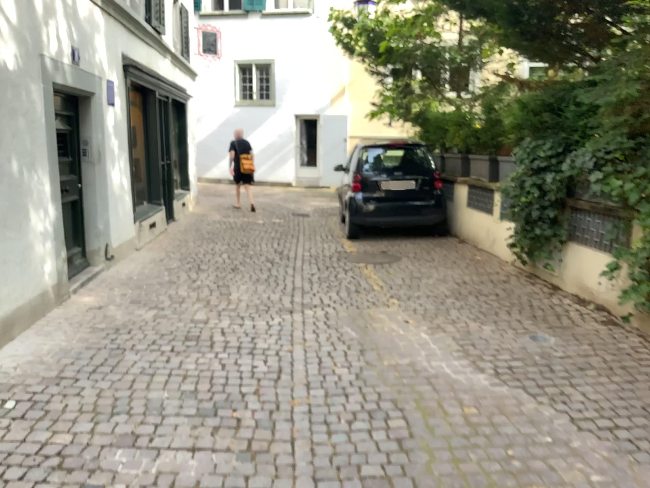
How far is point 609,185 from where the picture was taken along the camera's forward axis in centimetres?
421

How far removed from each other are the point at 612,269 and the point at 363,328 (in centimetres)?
214

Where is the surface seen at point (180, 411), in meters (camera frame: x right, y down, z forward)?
(-0.75, 0.90, 2.94)

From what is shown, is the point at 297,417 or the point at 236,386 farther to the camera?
the point at 236,386

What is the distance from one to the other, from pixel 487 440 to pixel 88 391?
86.0 inches

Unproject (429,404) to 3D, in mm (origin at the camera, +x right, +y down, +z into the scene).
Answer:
(612, 893, 3055)

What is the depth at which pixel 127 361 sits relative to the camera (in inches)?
141

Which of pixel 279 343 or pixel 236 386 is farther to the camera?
pixel 279 343

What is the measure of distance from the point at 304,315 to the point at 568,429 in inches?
94.9

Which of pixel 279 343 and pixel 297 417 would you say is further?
pixel 279 343

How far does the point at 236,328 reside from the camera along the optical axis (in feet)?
14.3

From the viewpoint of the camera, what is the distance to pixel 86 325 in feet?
13.9

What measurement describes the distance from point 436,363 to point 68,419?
2.23 m

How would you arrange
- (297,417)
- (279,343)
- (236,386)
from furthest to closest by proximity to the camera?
(279,343) > (236,386) > (297,417)

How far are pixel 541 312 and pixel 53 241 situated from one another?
13.8 feet

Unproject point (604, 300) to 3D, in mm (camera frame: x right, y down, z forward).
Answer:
(2563, 501, 4918)

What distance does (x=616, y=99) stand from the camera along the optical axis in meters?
4.12

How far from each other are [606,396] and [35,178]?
14.0 feet

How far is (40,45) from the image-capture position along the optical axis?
4.44 m

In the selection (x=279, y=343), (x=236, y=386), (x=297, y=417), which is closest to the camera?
(x=297, y=417)

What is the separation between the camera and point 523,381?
3334 millimetres

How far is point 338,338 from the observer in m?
4.16

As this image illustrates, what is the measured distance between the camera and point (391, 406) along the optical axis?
9.97 feet
